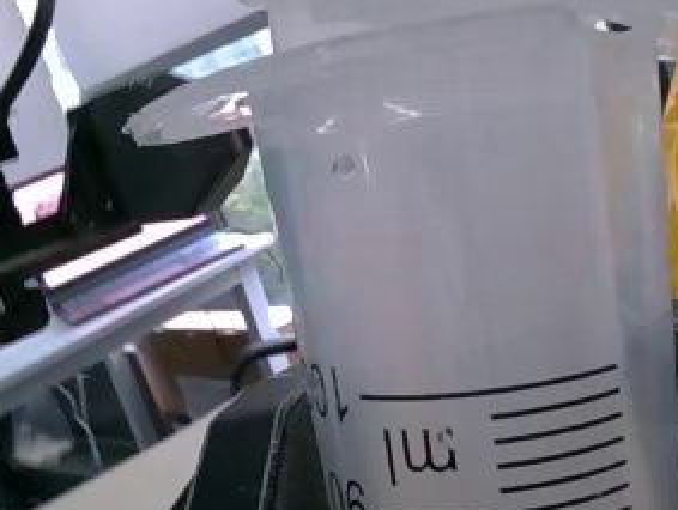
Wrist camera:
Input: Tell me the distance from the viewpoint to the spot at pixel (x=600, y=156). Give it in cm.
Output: 7.5 cm, roughly.
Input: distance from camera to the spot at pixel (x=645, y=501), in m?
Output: I'd estimate 0.078 m.
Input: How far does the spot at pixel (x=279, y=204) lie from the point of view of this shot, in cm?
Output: 8.2 cm or so.
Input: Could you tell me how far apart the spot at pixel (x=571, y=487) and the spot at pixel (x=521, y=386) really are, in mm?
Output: approx 10 mm
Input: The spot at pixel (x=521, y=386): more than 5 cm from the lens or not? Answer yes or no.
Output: Yes
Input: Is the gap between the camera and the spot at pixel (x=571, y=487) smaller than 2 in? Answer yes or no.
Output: No
